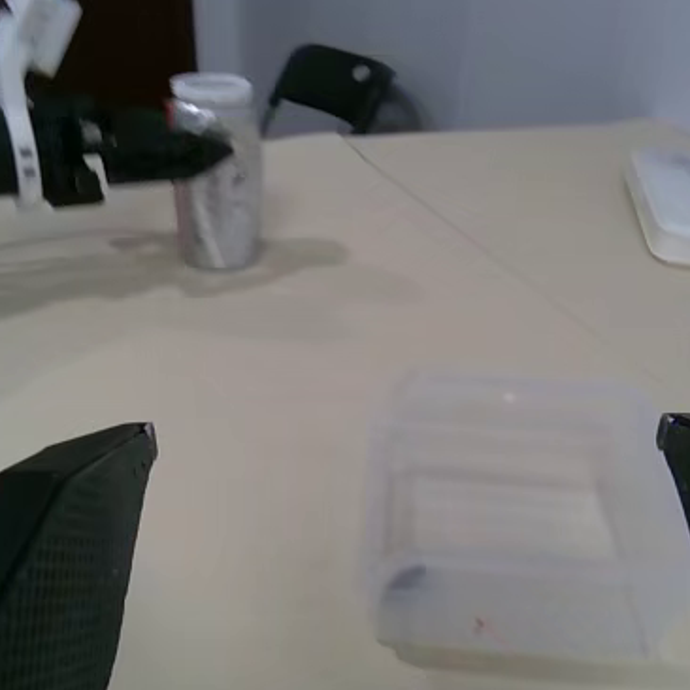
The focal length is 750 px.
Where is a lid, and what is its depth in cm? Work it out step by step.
Location: (191, 87)
Endpoints: (172, 90), (253, 90)
Apparent size = 253 - 172 = 81 px
True size ≈ 4.6 cm
Distance from the camera = focal length · true size / apparent size = 750 · 4.6 / 81 = 42.6 cm
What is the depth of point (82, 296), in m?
0.424
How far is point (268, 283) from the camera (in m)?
0.450
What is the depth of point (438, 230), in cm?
53.9
